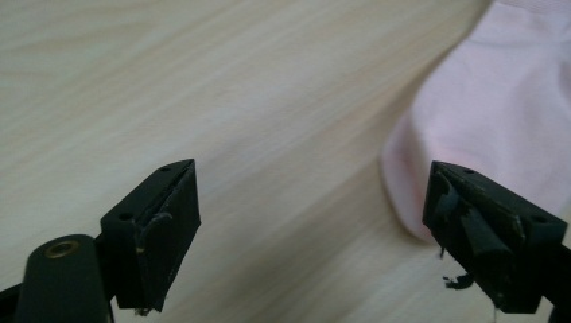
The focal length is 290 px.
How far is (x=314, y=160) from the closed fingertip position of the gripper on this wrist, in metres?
0.033

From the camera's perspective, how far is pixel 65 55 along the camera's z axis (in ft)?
0.503

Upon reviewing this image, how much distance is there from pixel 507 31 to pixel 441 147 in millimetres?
96

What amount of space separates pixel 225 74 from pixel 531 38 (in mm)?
186

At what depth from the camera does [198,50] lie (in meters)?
0.161

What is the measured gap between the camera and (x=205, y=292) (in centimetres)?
12.3

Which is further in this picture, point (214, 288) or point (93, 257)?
point (214, 288)

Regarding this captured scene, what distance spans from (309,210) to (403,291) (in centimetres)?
5.4

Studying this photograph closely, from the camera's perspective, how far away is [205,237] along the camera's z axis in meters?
0.130

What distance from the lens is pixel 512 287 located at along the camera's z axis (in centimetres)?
6.5

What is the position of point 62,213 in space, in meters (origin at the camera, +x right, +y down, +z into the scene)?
(-0.099, 0.023, 0.128)

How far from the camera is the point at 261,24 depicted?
6.71 inches

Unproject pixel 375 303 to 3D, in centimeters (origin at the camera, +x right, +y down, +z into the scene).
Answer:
(3.9, 6.2, 12.6)

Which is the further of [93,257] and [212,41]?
[212,41]

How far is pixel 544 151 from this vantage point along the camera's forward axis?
0.518 feet

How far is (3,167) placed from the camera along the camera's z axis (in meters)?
0.132

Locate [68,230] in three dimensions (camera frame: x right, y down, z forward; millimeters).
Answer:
(-94, 30, 126)

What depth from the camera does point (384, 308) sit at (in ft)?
0.413

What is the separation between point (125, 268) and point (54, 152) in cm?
10.5

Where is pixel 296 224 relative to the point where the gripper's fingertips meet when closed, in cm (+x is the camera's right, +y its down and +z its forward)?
(-0.4, 2.1, 2.1)

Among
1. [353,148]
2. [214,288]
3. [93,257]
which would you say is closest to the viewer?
[93,257]

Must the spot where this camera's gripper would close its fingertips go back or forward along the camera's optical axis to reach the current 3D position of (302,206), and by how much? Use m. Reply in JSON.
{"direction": "forward", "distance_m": 0.024}

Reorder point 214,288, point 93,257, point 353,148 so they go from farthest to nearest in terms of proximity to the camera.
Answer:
point 353,148, point 214,288, point 93,257

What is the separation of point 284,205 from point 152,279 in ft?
0.246

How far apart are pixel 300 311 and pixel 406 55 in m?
0.149

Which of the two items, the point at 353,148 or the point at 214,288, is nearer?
the point at 214,288

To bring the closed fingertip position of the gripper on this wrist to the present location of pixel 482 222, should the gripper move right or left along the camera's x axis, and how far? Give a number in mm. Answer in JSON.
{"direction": "right", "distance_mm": 39}
